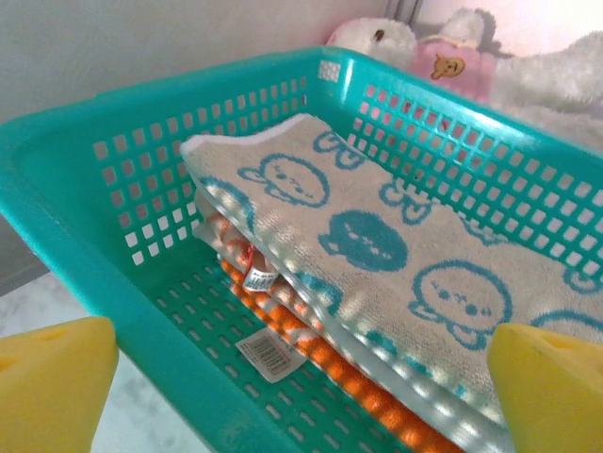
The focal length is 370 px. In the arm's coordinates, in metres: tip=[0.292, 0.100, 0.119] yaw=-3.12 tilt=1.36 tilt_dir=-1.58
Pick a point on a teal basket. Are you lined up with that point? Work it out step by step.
Teal basket: at (97, 184)
Going straight down, the gripper lands at: (298, 356)
Gap right in the picture: about -0.093 m
Gap up in the picture: about 0.087 m
Picture right, in the arm's axes = (cos(yaw), sin(yaw)) = (cos(-3.12), sin(-3.12)) = (-1.000, -0.022)
Picture up, in the arm's axes = (-sin(yaw), cos(yaw)) = (0.022, -1.000)
Move = gap right * picture right + gap up * picture up = -0.093 * (-1.000, -0.022) + 0.087 * (0.022, -1.000) = (0.095, -0.085) m
New position = tip + move = (0.292, 0.100) + (0.095, -0.085) = (0.387, 0.015) m
Length of the move = sqrt(0.095^2 + (-0.085)^2) = 0.127 m
Lined up (within 0.02 m)? 0.127 >= 0.02, so no
